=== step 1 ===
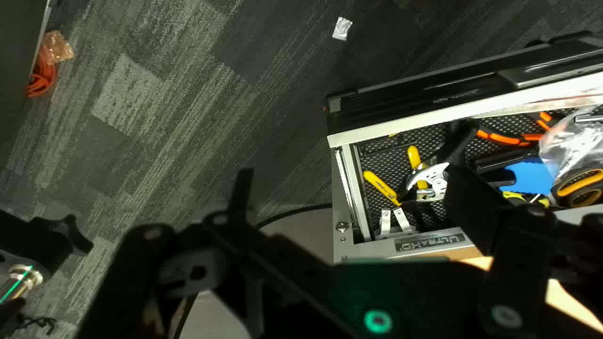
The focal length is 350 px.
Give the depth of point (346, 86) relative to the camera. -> 119.5 cm
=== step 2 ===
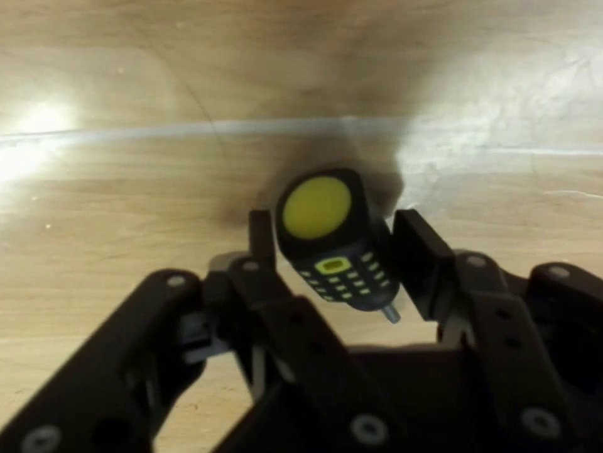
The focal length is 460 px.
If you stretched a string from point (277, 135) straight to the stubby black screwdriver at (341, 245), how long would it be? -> 3.8 cm
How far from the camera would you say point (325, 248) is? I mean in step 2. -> 13.5 cm
